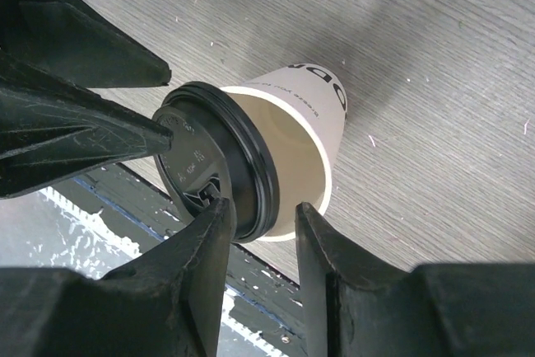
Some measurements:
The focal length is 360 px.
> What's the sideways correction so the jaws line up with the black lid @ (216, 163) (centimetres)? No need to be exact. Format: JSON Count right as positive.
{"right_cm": -2}
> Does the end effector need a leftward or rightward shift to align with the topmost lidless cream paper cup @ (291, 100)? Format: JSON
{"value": "right"}
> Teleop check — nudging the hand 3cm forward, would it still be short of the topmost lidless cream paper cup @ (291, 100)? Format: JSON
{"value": true}
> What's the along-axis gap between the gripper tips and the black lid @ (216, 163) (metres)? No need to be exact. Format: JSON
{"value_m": 0.02}
